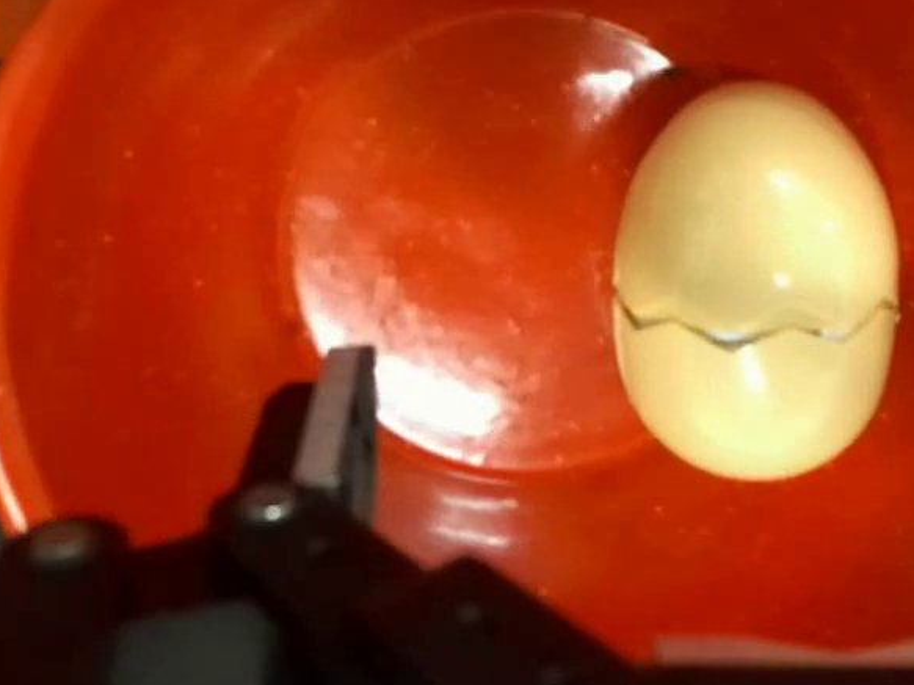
- What's the biggest dimension of the egg? Round it.
- 6 centimetres
- Check whether the egg measures more than 2 centimetres from side to side.
- yep
- please estimate depth for the egg
Round it.
- 17 centimetres
- Quick one: depth of the red bowl? Round it.
- 18 centimetres
